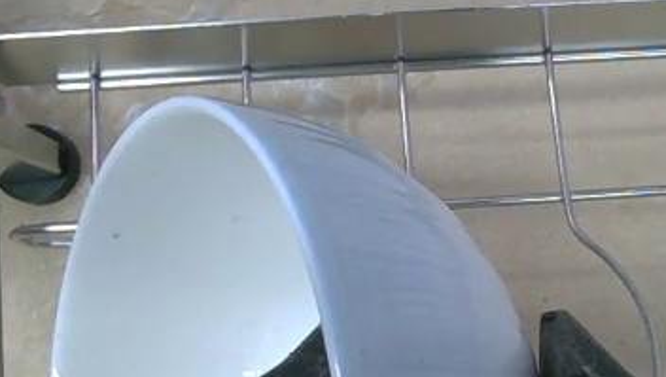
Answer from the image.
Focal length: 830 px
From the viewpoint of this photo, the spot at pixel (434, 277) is 0.114 meters away.
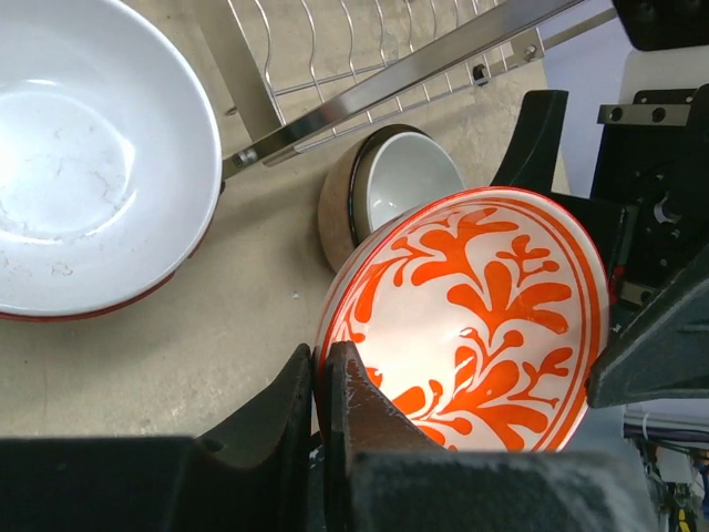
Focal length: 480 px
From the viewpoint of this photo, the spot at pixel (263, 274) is 0.317 meters away.
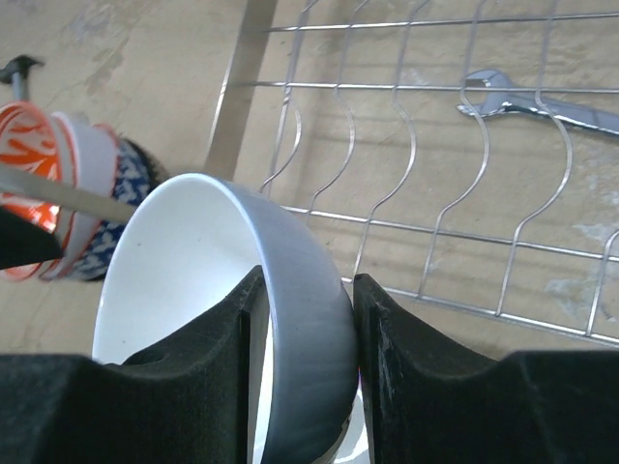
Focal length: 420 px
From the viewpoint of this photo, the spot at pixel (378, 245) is 0.282 meters away.
